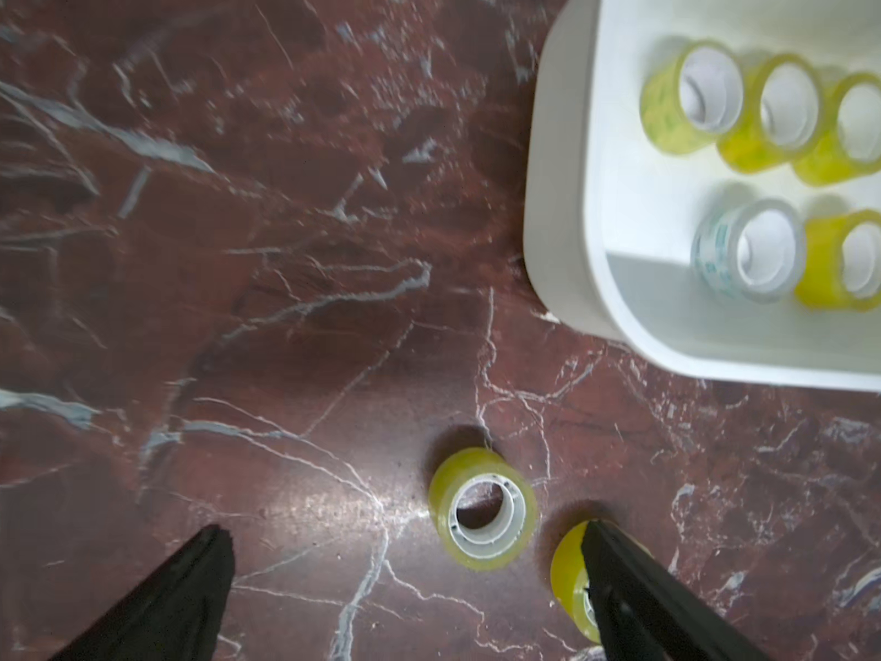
> Suppose a fan blew on the yellow roll at (776, 134) from the side that faces the centre of the picture. Which way would it get pushed, right or left?
Right.
> Which gripper side, right or left, should face away from the yellow roll at (776, 134) for a sideways push, as the camera sees it?
Left.
> If this image were a map with north pointing up, which of the yellow roll at (776, 134) or the tape roll at (486, 547) would lie further north?
The yellow roll.
